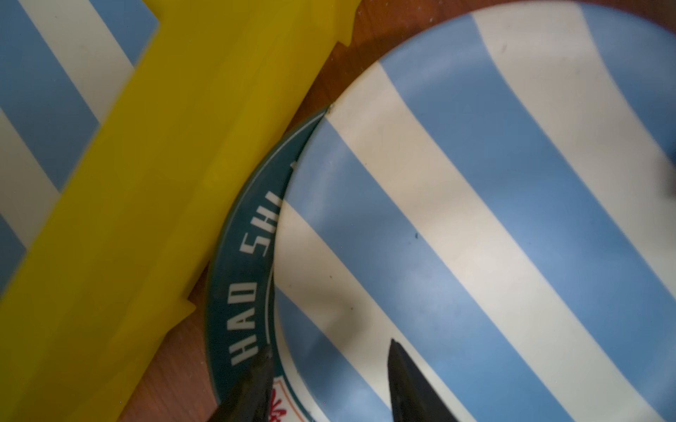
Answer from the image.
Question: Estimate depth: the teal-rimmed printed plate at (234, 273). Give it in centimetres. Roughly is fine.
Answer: approx. 11 cm

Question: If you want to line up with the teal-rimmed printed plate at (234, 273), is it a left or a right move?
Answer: left

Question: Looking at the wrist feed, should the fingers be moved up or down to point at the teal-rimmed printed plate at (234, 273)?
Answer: up

